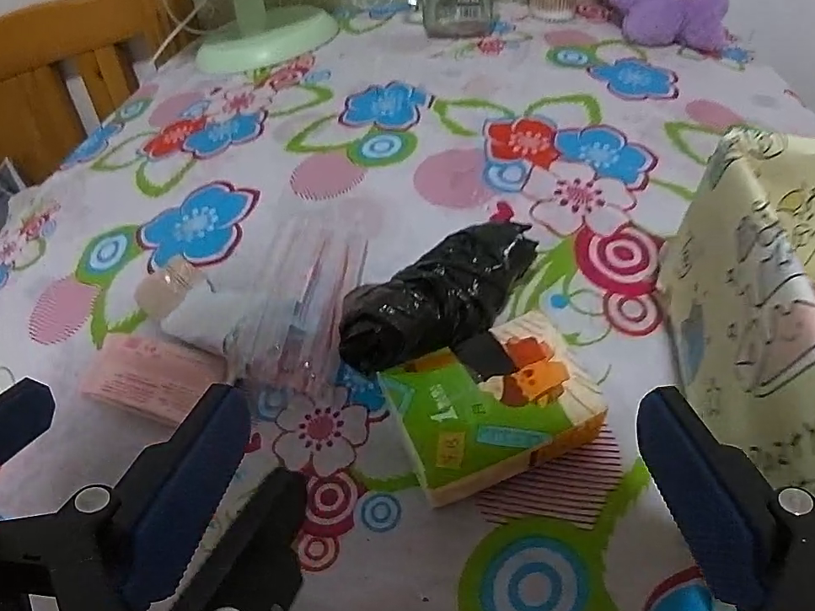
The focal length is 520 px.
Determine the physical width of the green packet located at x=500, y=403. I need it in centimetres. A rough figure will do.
7 cm.

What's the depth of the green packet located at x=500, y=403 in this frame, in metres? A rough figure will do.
0.18 m.

